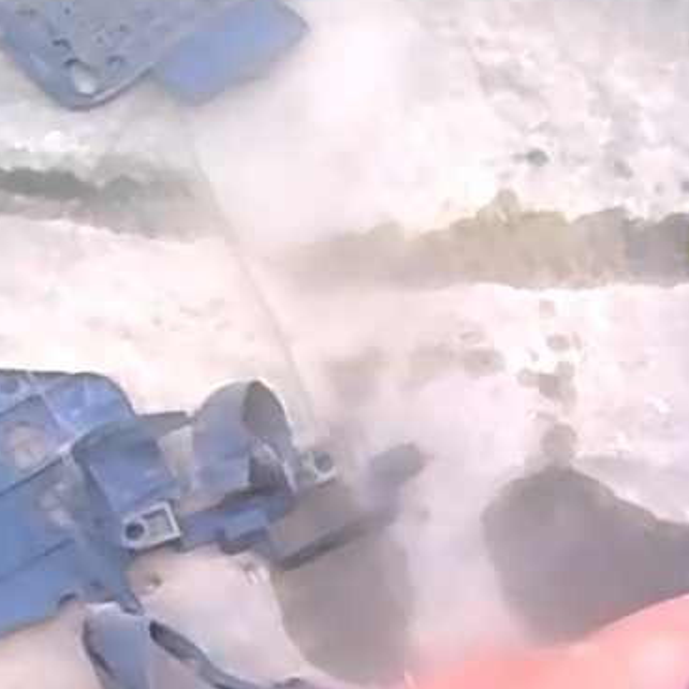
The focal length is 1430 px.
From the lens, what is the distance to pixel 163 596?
780mm

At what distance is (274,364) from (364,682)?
0.659 ft

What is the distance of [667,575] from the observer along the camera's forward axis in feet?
2.54

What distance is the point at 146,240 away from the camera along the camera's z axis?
0.91 m

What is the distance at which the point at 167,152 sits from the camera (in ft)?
3.04

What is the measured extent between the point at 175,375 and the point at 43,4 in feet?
0.96

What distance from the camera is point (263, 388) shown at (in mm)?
815

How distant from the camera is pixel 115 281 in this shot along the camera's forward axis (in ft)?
2.92

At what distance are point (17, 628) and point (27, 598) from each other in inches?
0.69

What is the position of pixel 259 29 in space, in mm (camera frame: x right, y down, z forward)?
(-57, -208, 955)

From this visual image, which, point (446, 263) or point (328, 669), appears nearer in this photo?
point (328, 669)

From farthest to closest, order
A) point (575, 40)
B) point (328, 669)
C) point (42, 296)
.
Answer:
1. point (575, 40)
2. point (42, 296)
3. point (328, 669)

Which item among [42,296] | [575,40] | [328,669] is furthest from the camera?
[575,40]

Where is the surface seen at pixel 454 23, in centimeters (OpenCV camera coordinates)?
(7.3, -21.5, 97.4)

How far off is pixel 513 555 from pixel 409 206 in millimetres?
245

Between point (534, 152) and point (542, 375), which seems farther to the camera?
point (534, 152)

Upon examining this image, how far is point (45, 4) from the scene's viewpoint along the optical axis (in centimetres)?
97.0

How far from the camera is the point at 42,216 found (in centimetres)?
90.2

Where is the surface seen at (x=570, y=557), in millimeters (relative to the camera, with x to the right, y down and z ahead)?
(123, 116, 781)

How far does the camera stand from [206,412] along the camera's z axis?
80.2 cm

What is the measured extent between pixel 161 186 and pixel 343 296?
5.66 inches

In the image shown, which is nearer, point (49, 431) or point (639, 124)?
point (49, 431)

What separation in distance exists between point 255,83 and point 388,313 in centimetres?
19.0
